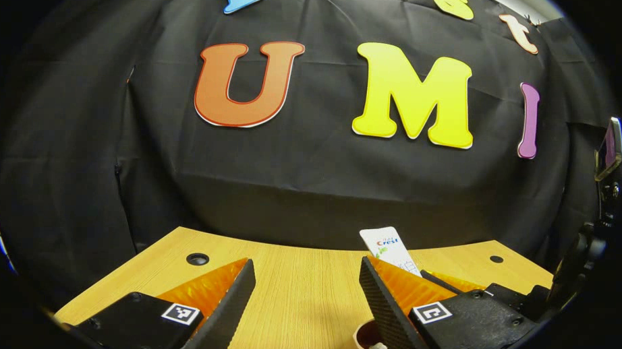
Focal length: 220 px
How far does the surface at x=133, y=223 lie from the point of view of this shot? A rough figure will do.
It's 20 in away.
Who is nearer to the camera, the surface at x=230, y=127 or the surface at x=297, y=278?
The surface at x=297, y=278, I think.
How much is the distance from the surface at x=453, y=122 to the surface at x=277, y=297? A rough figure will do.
That's roughly 24 in.
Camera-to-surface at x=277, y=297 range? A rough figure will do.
The depth is 12 in.
